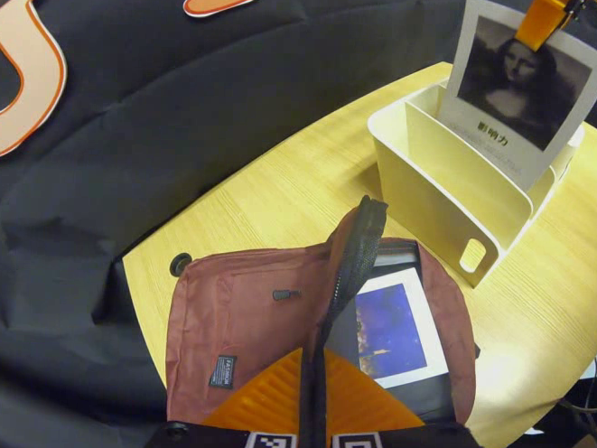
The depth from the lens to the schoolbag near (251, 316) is 13 in.
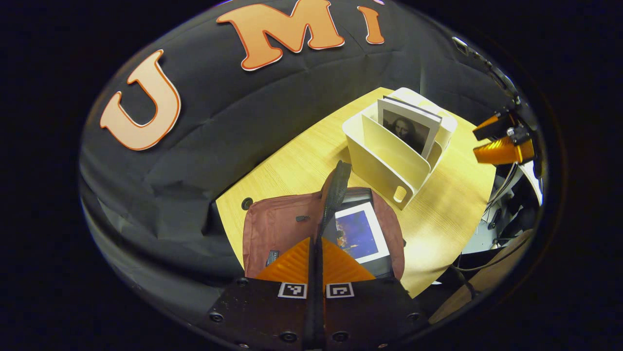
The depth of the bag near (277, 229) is 14 in.
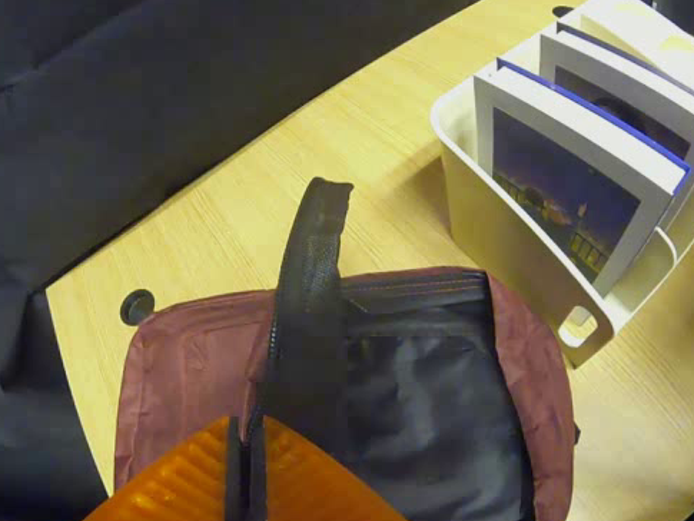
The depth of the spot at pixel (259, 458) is 4 in.
